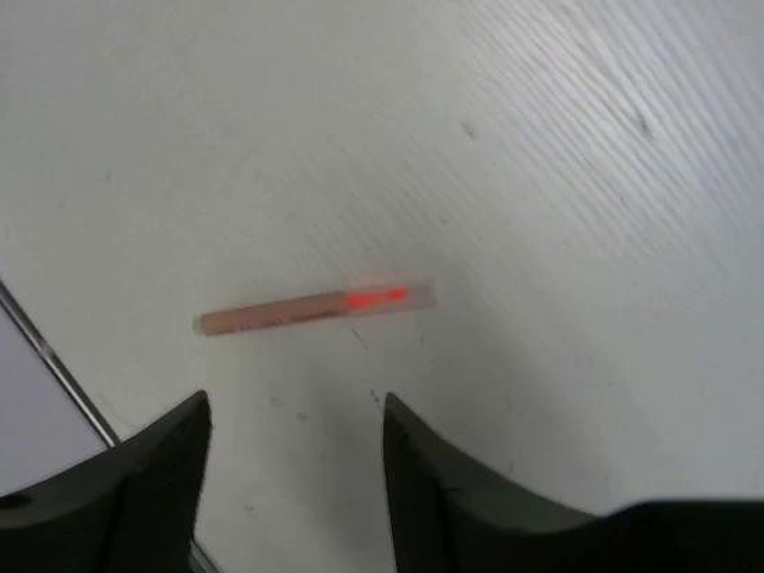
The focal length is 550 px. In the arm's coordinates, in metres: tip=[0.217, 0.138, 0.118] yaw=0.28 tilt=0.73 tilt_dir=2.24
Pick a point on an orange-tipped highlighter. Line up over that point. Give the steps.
Orange-tipped highlighter: pixel (409, 296)
Spot straight below the gripper: (381, 329)
Error right in the image ≈ 0.013 m
Error up in the image ≈ 0.016 m
Image right, in the arm's axes = (cos(yaw), sin(yaw)) = (cos(0.28), sin(0.28)) = (0.961, 0.276)
Image up, in the arm's axes = (-sin(yaw), cos(yaw)) = (-0.276, 0.961)
Move = error right * image right + error up * image up = 0.013 * (0.961, 0.276) + 0.016 * (-0.276, 0.961) = (0.008, 0.019) m
Goal = tip + move = (0.217, 0.138) + (0.008, 0.019) = (0.225, 0.157) m
Distance to move = sqrt(0.008^2 + 0.019^2) = 0.021 m
Lined up before moving (within 0.02 m)? 0.021 >= 0.02, so no
